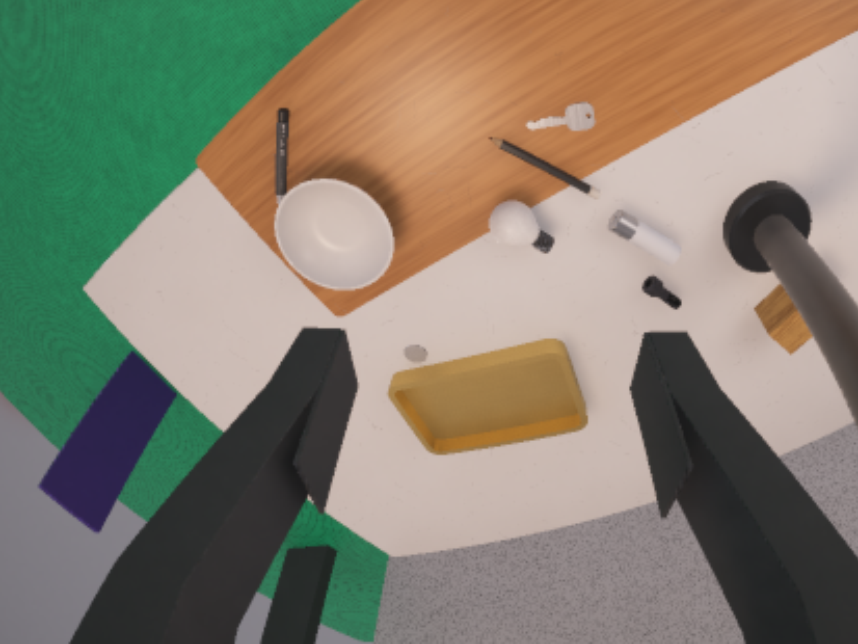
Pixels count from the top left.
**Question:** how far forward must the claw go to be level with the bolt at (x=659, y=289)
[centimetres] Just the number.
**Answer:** 28.5

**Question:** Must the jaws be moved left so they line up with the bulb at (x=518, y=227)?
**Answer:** no

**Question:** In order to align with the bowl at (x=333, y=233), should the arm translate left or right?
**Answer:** left

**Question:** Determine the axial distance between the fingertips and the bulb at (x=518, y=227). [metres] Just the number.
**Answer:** 0.270

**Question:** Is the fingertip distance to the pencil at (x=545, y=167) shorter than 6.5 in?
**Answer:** no

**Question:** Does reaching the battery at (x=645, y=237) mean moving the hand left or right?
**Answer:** right

